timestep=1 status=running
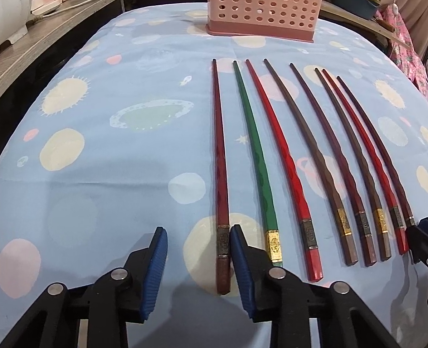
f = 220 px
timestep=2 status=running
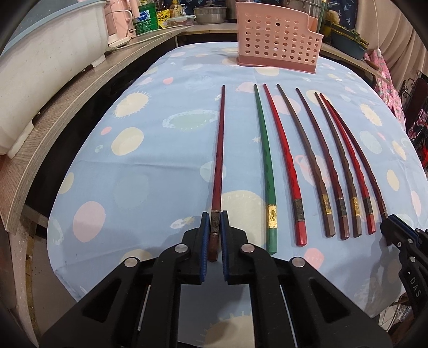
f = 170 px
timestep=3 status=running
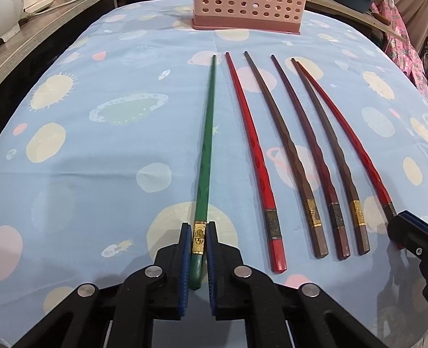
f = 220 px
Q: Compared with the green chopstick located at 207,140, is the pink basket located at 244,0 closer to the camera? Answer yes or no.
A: No
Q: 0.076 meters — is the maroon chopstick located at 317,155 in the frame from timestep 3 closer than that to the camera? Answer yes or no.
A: No
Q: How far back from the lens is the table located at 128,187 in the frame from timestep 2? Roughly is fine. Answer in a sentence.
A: Relative to the camera, the table located at 128,187 in the frame from timestep 2 sits at a depth of 0.15 meters.
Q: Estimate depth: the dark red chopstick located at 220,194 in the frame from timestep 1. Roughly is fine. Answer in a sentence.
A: The dark red chopstick located at 220,194 in the frame from timestep 1 is at a depth of 0.14 meters.
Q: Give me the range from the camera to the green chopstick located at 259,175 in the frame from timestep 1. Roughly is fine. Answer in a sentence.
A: Relative to the camera, the green chopstick located at 259,175 in the frame from timestep 1 sits at a depth of 0.15 meters.
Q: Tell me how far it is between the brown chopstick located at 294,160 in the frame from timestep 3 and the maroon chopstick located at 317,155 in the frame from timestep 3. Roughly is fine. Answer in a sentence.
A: Measured in 3D, the distance from the brown chopstick located at 294,160 in the frame from timestep 3 to the maroon chopstick located at 317,155 in the frame from timestep 3 is 0.02 meters.
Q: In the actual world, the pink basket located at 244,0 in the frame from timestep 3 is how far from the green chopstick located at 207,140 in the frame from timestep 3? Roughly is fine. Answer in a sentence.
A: Going straight from the pink basket located at 244,0 in the frame from timestep 3 to the green chopstick located at 207,140 in the frame from timestep 3 covers 0.25 meters.
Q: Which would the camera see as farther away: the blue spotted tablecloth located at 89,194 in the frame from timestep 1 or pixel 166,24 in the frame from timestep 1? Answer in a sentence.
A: Measured from the camera, the farther of the blue spotted tablecloth located at 89,194 in the frame from timestep 1 and pixel 166,24 in the frame from timestep 1 is pixel 166,24 in the frame from timestep 1.
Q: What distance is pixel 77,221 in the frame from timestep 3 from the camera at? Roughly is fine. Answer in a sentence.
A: The distance from the camera to pixel 77,221 in the frame from timestep 3 is 0.13 meters.
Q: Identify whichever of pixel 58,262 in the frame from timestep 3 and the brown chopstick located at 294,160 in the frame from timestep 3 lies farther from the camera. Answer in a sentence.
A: Looking at pixel 58,262 in the frame from timestep 3 and the brown chopstick located at 294,160 in the frame from timestep 3, the one further back is the brown chopstick located at 294,160 in the frame from timestep 3.
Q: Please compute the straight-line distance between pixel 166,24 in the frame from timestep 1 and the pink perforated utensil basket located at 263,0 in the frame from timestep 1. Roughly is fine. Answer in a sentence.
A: As the crow flies, pixel 166,24 in the frame from timestep 1 to the pink perforated utensil basket located at 263,0 in the frame from timestep 1 is 0.18 meters.
